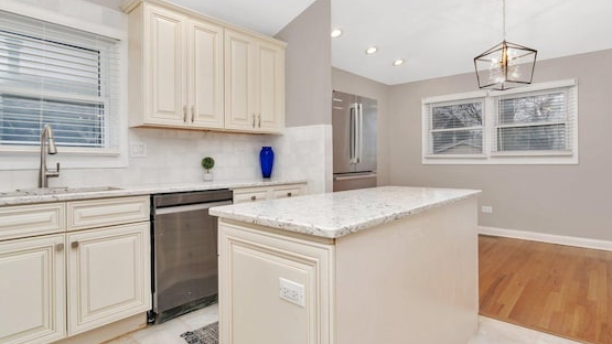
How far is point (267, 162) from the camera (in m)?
3.580
